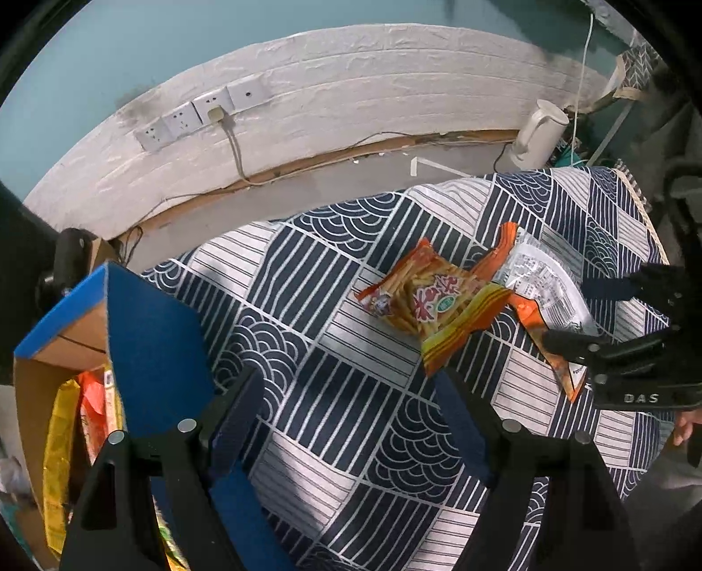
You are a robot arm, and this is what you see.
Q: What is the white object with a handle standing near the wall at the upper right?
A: A jug or pitcher
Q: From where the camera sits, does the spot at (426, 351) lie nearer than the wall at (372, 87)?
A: Yep.
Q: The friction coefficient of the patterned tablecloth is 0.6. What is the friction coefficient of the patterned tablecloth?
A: The patterned tablecloth has a friction coefficient of 0.6.
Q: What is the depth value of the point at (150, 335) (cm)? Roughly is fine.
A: The estimated depth of the point at (150, 335) from the camera is 13 cm.
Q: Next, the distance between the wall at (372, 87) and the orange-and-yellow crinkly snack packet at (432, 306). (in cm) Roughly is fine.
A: In the real scene, the wall at (372, 87) and the orange-and-yellow crinkly snack packet at (432, 306) are separated by 65 cm, point to point.
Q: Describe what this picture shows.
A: A fisheye view of black robot grippers around a table with a patterned navy-and-white cloth, two snack packets lying on it and an open blue-sided box of packets at the left.
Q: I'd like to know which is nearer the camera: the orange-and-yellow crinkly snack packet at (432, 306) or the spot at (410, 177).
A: The orange-and-yellow crinkly snack packet at (432, 306) and the spot at (410, 177) differ in depth, and the closer of them is the orange-and-yellow crinkly snack packet at (432, 306).
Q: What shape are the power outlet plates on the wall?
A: Roughly square
